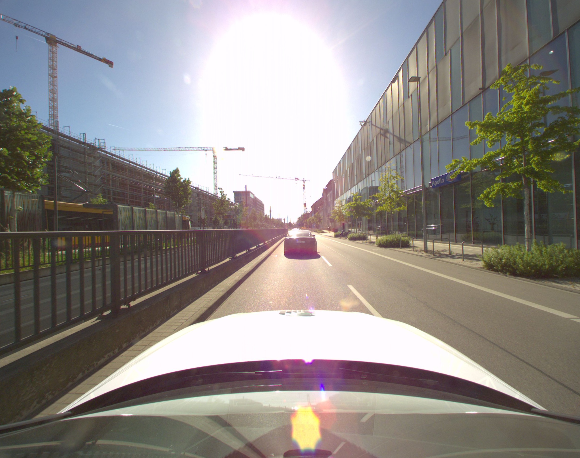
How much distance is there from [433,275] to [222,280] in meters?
6.45

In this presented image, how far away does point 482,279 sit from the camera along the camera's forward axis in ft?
20.4

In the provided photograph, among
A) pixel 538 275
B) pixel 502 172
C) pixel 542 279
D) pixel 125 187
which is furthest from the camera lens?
pixel 125 187

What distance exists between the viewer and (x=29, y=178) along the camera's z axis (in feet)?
24.9

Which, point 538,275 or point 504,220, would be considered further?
point 504,220

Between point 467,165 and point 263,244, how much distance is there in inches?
427

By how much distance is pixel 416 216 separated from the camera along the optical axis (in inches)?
792

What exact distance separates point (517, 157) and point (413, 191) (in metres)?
13.0

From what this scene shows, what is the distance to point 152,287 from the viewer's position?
10.8 feet

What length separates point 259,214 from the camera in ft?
188

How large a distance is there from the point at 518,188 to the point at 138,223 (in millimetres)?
19191

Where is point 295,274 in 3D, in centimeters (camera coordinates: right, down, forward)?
(6, 155, 734)

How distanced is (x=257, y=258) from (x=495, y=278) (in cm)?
846

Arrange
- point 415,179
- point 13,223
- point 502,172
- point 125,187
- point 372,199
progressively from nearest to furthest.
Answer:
point 502,172 → point 13,223 → point 415,179 → point 372,199 → point 125,187

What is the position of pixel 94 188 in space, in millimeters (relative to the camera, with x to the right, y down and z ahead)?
(-44840, -8736, 48846)

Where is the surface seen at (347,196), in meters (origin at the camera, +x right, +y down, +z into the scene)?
(11.52, -6.68, 46.73)

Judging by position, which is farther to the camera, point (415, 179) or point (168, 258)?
point (415, 179)

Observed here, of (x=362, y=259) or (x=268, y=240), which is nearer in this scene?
(x=362, y=259)

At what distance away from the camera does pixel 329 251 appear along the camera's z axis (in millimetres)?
13925

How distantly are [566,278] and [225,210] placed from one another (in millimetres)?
26916

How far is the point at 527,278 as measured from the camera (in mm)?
6192

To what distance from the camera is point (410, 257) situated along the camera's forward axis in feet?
35.7

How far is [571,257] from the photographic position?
6.12 m
